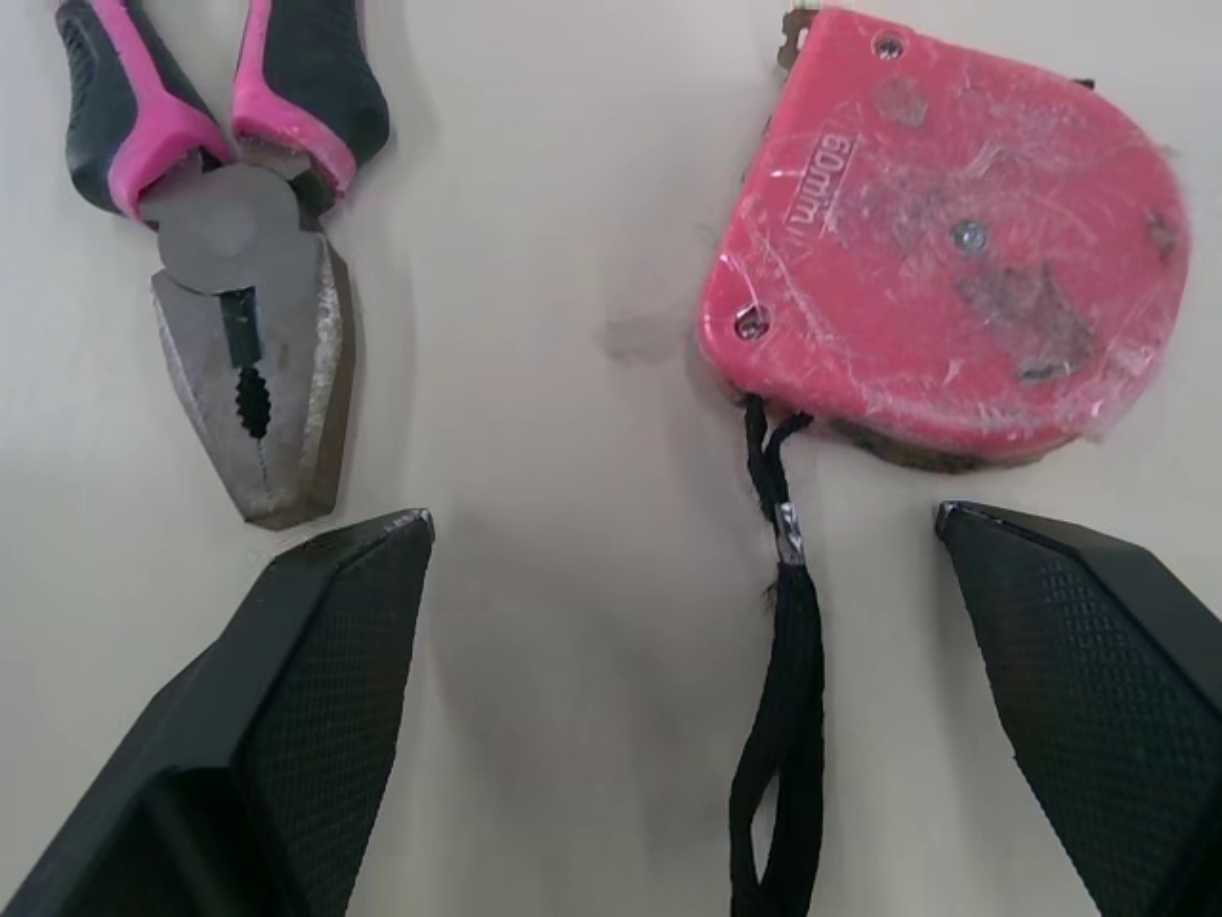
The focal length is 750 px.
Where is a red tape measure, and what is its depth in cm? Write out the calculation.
Pixel: (955, 316)
Endpoints: (745, 181), (1174, 324)
Span in the image = sqrt((1174 - 745)^2 + (324 - 181)^2) = 452 px
Actual span ≈ 5.9 cm
Distance = focal length * actual span / span in the image = 750 * 5.9 / 452 = 9.8 cm
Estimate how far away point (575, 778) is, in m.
0.095
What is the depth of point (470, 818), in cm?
9.4
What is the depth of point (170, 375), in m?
0.104
